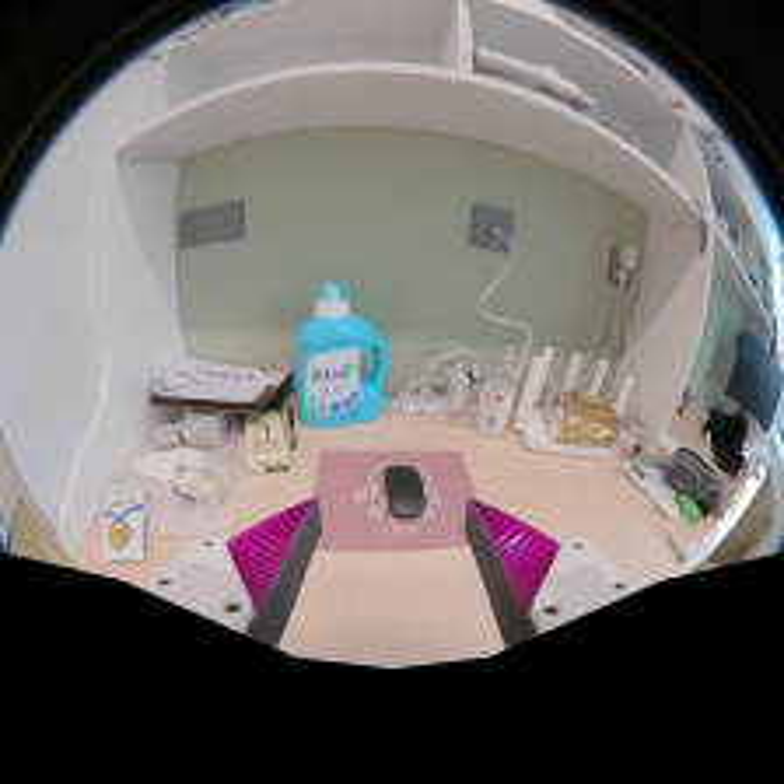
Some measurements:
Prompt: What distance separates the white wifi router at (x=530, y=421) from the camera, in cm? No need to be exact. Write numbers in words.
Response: sixty-one centimetres

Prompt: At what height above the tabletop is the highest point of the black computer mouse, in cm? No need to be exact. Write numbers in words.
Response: two centimetres

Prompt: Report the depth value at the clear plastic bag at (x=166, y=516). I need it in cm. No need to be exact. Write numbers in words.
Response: thirty-four centimetres

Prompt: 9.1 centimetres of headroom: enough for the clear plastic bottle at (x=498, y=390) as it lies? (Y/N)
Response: N

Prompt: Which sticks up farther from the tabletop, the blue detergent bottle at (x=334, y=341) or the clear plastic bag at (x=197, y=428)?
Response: the blue detergent bottle

